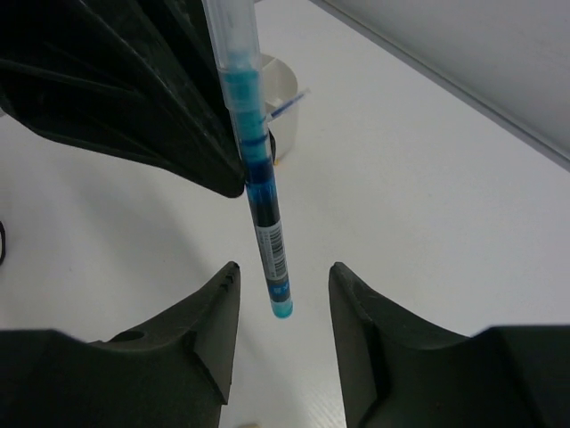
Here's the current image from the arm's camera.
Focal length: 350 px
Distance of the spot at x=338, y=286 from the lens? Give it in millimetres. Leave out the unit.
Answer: 113
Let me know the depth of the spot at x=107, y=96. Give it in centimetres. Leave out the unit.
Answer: 10
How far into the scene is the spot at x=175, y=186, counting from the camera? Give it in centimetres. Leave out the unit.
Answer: 48
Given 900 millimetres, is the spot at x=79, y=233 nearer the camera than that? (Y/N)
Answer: Y
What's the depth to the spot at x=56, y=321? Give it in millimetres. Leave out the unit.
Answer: 385
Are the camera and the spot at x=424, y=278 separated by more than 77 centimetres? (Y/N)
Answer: N
